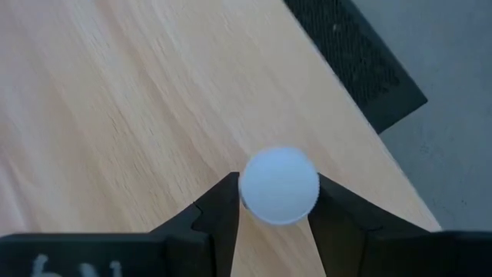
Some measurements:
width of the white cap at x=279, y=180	25 millimeters
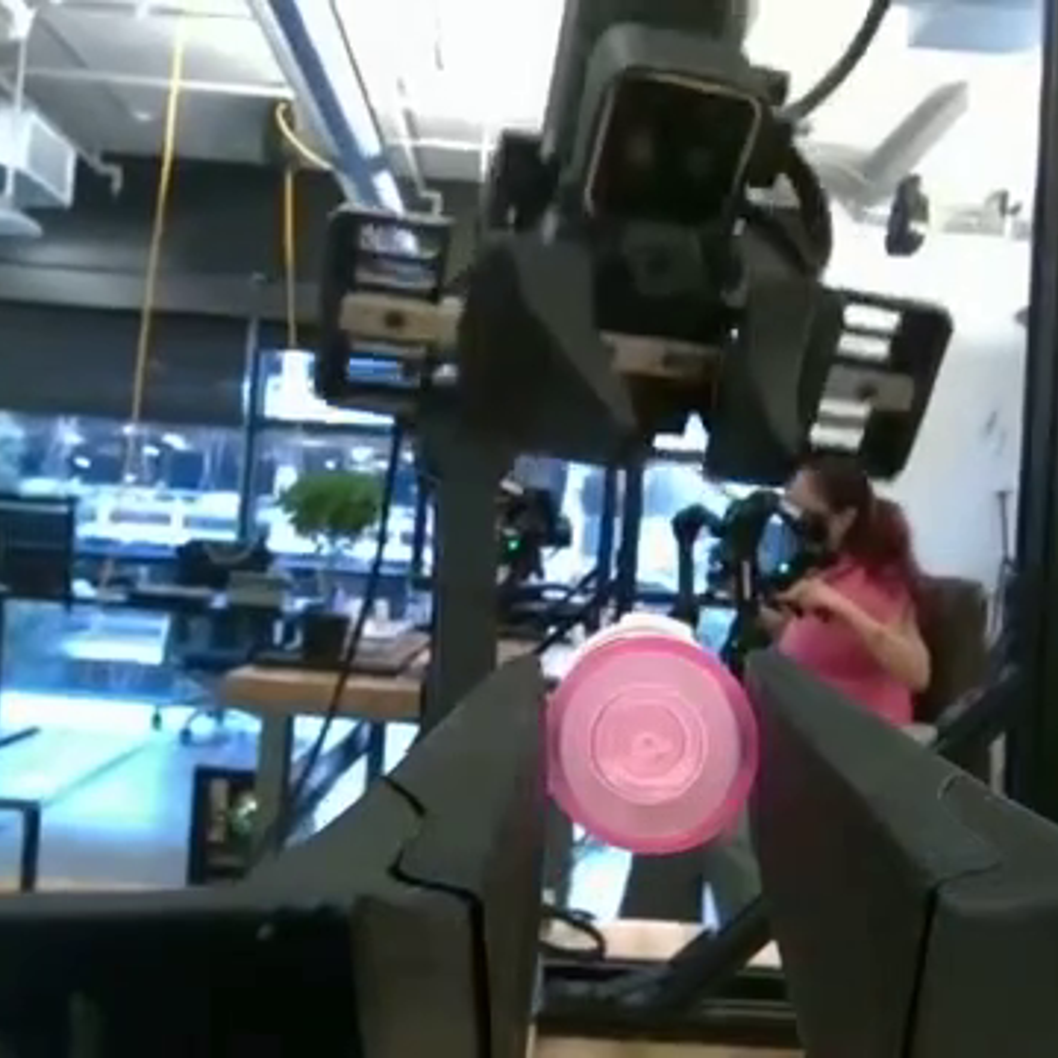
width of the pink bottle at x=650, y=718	22 millimeters
